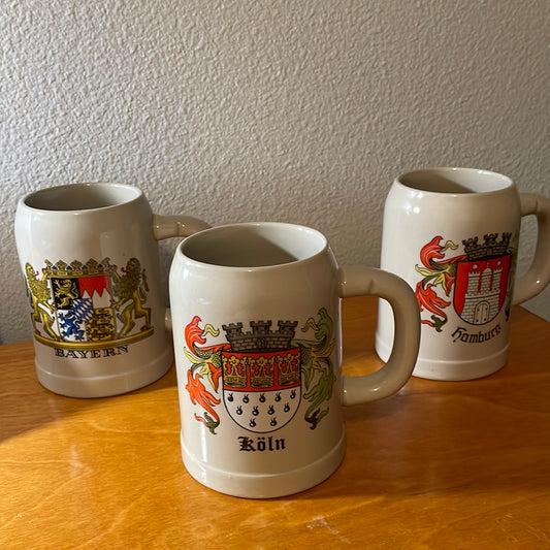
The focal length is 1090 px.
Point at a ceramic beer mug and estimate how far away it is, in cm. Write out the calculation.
Pixel: (271, 355)
Edges: (261, 497), (282, 223)
Span in the image = √((282 - 261)² + (497 - 223)²) = 275 px
Physical span ≈ 14.8 cm
Depth = focal length × physical span / span in the image = 1090 × 14.8 / 275 = 58.7 cm
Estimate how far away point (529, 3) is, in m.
0.84
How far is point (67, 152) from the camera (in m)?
0.77
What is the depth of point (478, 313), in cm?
69.4
